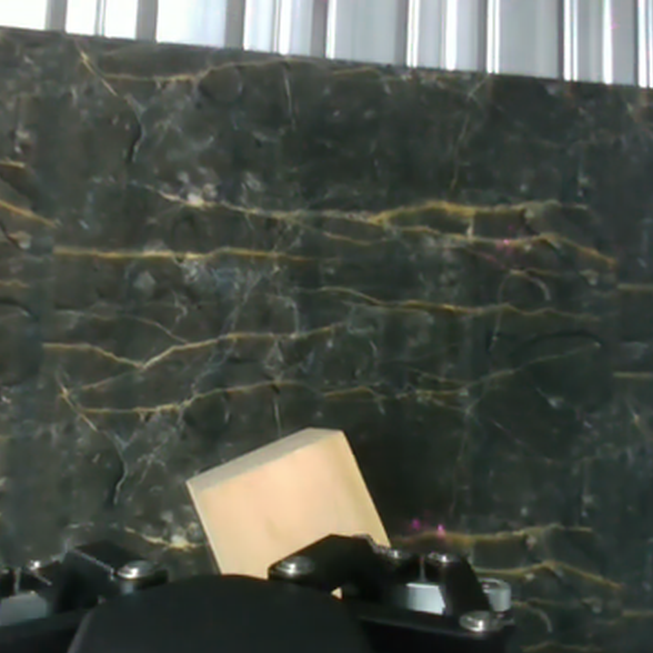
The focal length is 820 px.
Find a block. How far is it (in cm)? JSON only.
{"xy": [281, 501], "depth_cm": 29.7}
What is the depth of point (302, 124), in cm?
37.8
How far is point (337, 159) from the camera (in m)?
0.378
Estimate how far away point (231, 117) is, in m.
0.373
